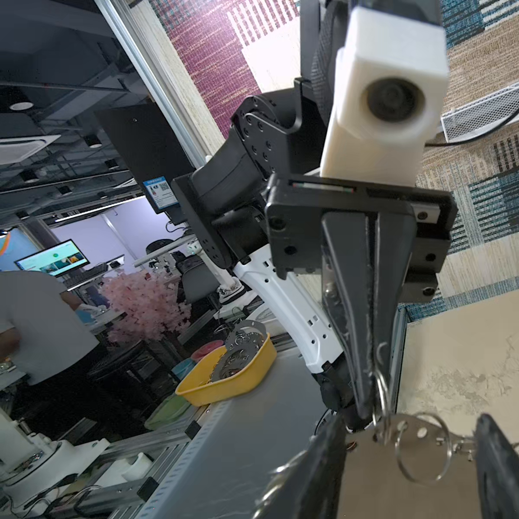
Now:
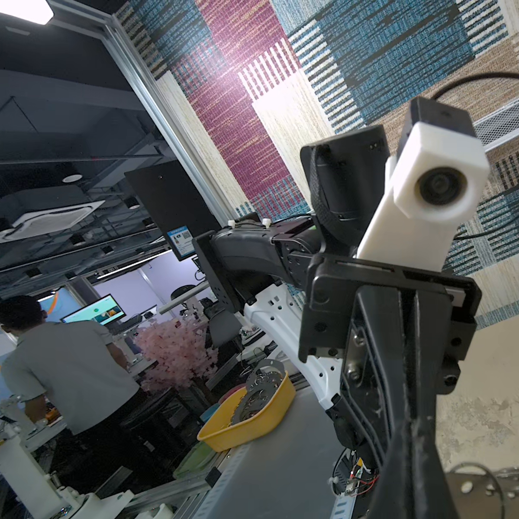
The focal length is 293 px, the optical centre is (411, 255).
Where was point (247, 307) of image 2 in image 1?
[239, 265]
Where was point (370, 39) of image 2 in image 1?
out of view
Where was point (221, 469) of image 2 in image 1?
[201, 422]
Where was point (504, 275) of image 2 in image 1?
[490, 256]
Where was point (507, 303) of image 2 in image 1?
[489, 283]
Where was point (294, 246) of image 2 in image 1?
moved
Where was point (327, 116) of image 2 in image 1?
hidden
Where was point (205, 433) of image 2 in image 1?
[184, 389]
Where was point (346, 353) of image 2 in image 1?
moved
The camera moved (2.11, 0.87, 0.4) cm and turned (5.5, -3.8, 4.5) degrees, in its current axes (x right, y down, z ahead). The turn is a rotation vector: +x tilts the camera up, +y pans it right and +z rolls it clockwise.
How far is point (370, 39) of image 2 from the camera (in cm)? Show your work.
Same point in image 1: out of view, so can't triangulate
Depth by eye: about 58.9 cm
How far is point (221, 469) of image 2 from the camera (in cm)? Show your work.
Same point in image 1: (201, 422)
Lens distortion: small, but non-square pixels can throw off triangulation
Depth by eye: about 70.8 cm
